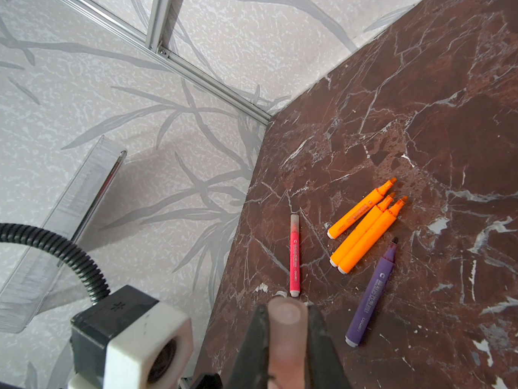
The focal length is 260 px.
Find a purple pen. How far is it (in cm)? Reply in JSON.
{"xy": [377, 283], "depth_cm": 28.5}
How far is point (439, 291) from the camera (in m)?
0.242
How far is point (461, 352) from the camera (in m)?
0.211
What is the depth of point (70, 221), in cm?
48.7
